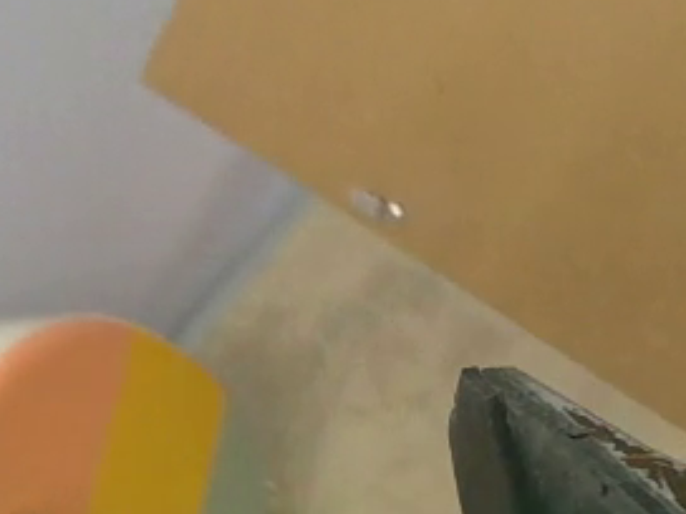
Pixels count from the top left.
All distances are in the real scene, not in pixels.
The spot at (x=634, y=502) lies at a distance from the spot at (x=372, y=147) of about 31.3 cm.
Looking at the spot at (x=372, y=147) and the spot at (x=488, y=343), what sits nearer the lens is the spot at (x=372, y=147).
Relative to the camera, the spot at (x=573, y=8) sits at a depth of 37.2 cm.
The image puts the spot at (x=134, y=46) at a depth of 61.0 cm.
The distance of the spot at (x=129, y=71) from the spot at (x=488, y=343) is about 25.4 cm.
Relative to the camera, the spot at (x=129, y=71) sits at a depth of 61.6 cm.
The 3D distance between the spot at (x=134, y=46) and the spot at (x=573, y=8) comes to 31.1 cm.
